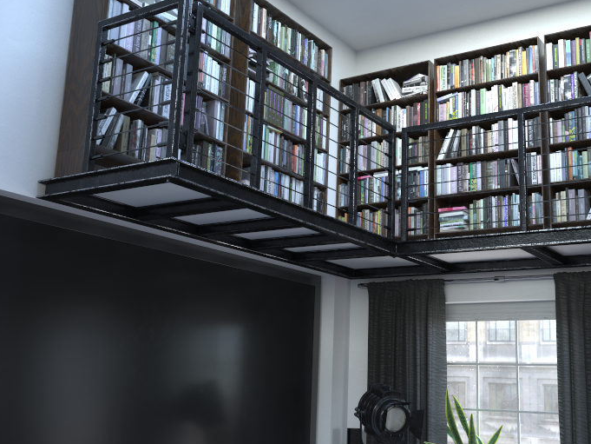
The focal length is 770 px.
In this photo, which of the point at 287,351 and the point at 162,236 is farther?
the point at 287,351

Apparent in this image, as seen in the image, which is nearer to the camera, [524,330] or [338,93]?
[338,93]

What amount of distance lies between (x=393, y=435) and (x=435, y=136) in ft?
7.60

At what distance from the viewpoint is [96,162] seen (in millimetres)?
4329

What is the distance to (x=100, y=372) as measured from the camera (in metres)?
4.43

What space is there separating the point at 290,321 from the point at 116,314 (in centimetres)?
176

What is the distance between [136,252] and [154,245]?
0.15 metres

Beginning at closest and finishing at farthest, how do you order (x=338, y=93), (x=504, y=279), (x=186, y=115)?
(x=186, y=115)
(x=338, y=93)
(x=504, y=279)

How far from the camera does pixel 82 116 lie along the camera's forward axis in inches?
161

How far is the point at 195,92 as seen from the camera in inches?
146

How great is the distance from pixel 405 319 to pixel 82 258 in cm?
274

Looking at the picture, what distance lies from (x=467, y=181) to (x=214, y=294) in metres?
2.10

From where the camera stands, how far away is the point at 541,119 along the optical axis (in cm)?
557

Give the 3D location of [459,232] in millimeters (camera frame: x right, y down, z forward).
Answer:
(1243, 79, 5781)

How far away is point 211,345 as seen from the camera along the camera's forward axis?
5.22m

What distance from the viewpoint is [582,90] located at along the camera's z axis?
5.59m

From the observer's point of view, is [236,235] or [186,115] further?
[236,235]

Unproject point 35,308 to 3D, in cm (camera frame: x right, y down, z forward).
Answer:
(-137, 45, 412)

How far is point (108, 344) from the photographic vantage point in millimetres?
4495

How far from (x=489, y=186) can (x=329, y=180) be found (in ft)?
4.51

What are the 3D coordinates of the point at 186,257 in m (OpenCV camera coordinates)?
(-0.72, 0.23, 5.09)

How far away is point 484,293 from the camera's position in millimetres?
5857

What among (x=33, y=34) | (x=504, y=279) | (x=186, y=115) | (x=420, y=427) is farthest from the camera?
(x=504, y=279)
